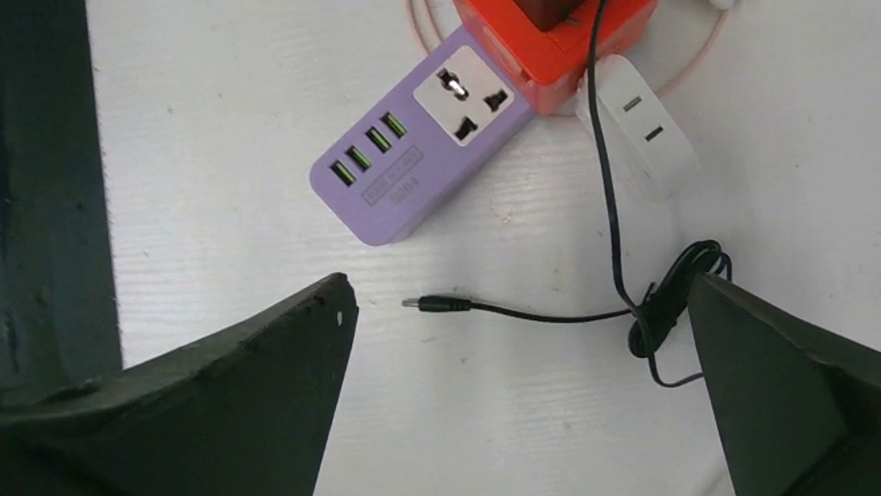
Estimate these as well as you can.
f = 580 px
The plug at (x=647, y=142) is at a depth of 20 cm.
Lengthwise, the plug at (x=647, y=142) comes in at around 5 cm.
